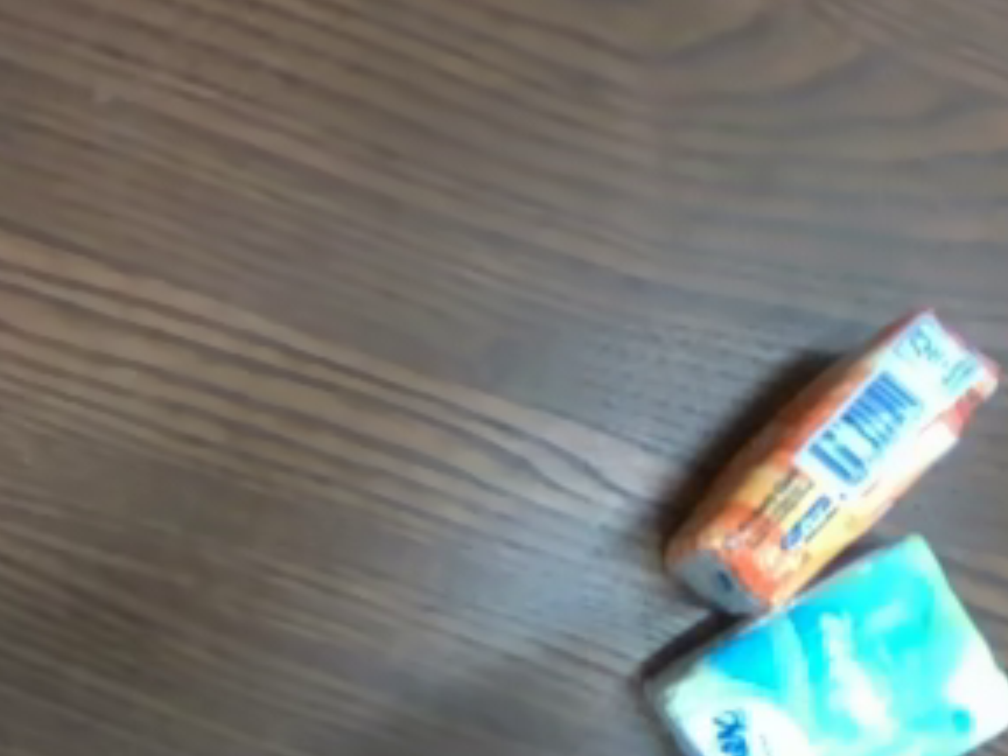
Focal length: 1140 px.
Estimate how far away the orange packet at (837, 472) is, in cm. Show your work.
Physical size ≈ 3.2 cm
Endpoints: (779, 413), (879, 516)
Apparent size = sqrt((879 - 779)^2 + (516 - 413)^2) = 144 px
Distance from the camera = focal length * physical size / apparent size = 1140 * 3.2 / 144 = 25.3 cm
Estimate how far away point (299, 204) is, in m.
0.284
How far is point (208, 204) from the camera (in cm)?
28.1
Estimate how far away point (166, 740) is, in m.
0.272
